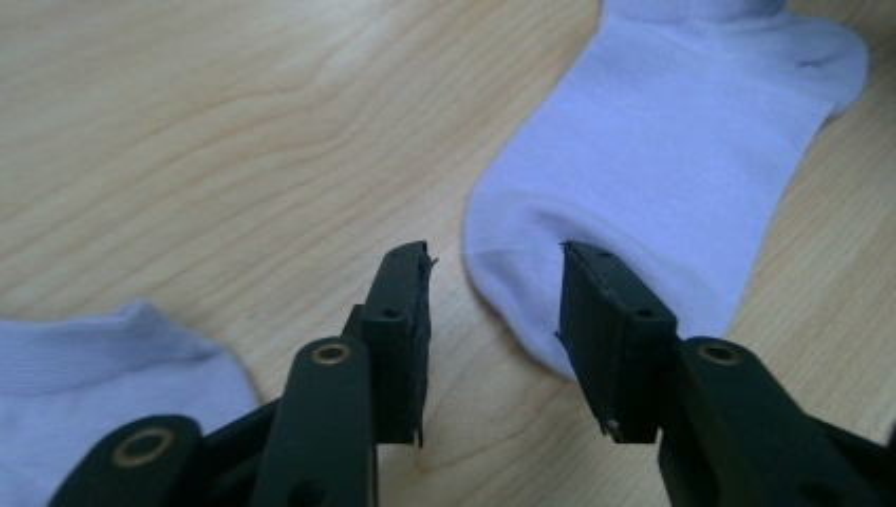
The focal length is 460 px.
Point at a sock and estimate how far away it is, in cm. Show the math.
Location: (645, 167)
Opposite edges: (539, 109), (762, 234)
Apparent size = √((762 − 539)² + (234 − 109)²) = 256 px
Real size ≈ 7.9 cm
Depth = focal length × real size ÷ apparent size = 460 × 7.9 ÷ 256 = 14.2 cm
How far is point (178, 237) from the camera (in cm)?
13.0
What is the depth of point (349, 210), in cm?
13.7
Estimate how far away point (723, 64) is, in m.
0.167
